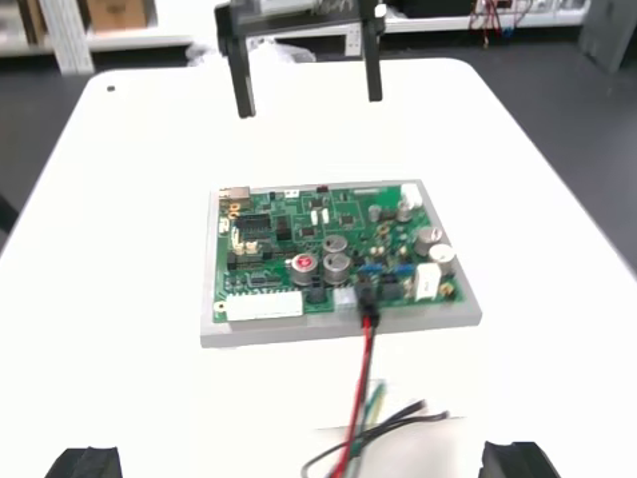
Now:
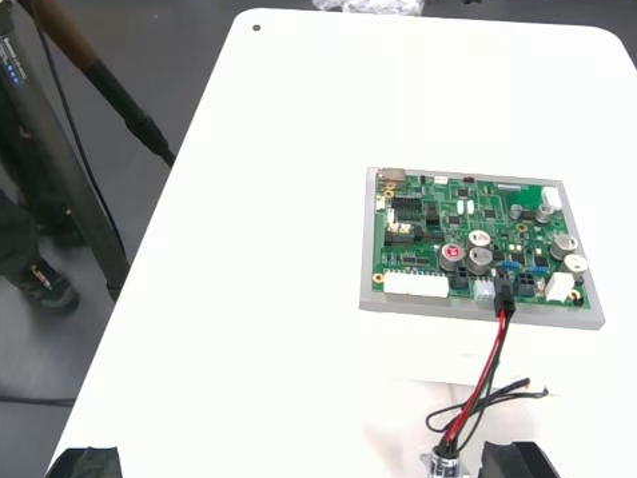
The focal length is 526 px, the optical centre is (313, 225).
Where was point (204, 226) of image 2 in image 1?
[43, 294]
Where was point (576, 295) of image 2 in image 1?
[447, 290]
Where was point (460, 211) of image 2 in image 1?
[314, 222]
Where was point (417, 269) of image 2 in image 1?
[266, 289]
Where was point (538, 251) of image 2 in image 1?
[403, 250]
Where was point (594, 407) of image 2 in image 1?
[502, 422]
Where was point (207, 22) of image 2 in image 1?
hidden
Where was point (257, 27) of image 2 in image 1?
[111, 88]
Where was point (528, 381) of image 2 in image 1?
[422, 404]
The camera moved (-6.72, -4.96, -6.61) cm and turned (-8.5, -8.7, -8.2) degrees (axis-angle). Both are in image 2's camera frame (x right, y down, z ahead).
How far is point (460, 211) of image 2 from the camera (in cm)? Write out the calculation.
Same point in image 1: (314, 222)
Lens distortion: small
Without the rotation = (314, 222) rotated by (8.5, 8.7, 8.2) degrees = (401, 149)
Disparity in y = 149 - 211 = -62 px
Pixels from centre = 149 - 225 = -76 px
Depth = (focal length × move down - pixels from centre × move ahead) / disparity = (526 × (-4.96) - (-76) × (-6.61)) / (-62) = (-2608.96 - 502.36) / (-62) = -3111.32 / (-62) = 50.2 cm
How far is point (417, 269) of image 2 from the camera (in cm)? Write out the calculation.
Same point in image 1: (266, 289)
Lens distortion: small
Without the rotation = (266, 289) rotated by (8.5, 8.7, 8.2) degrees = (343, 209)
Disparity in x = 343 - 417 = -74 px
Pixels from centre = 343 - 313 = 30 px
Depth = (focal length × move right - pixels from centre × move ahead) / disparity = (526 × (-6.72) - 30 × (-6.61)) / (-74) = (-3534.72 - (-198.3)) / (-74) = -3336.42 / (-74) = 45.1 cm
